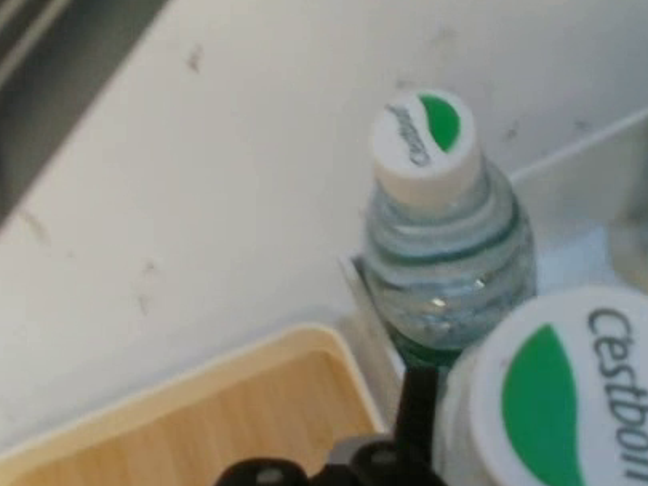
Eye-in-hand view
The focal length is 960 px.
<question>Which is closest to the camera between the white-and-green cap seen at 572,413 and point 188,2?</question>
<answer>It looks like the white-and-green cap seen at 572,413 is nearer.</answer>
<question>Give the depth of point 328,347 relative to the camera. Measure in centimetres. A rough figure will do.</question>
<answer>Roughly 45 centimetres from the viewpoint.</answer>
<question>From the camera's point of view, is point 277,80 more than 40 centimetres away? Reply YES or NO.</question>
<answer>YES</answer>
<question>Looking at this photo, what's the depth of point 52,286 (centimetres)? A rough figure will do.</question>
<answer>Depth: 51 centimetres.</answer>
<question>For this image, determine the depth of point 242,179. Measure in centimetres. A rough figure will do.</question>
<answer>52 centimetres or so.</answer>
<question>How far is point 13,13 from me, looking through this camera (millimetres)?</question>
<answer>The camera is 650 millimetres from point 13,13.</answer>
